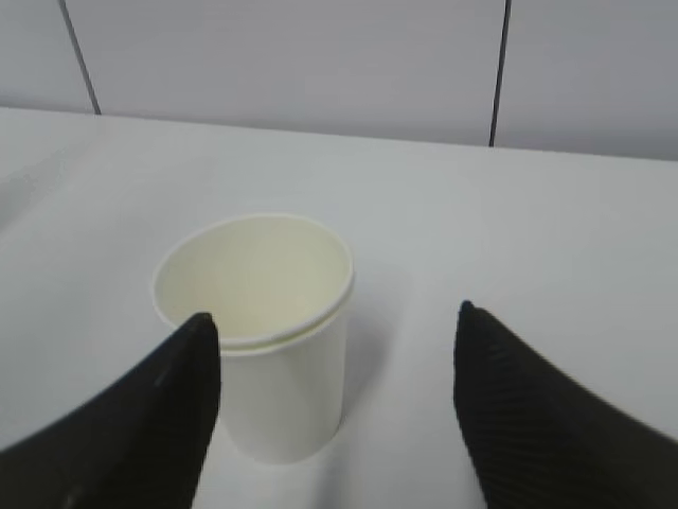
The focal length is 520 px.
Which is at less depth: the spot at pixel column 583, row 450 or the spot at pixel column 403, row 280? Going with the spot at pixel column 583, row 450.
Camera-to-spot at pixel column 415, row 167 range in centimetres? It's about 42.2 centimetres away.
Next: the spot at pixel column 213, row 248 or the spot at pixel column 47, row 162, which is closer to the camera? The spot at pixel column 213, row 248 is nearer.
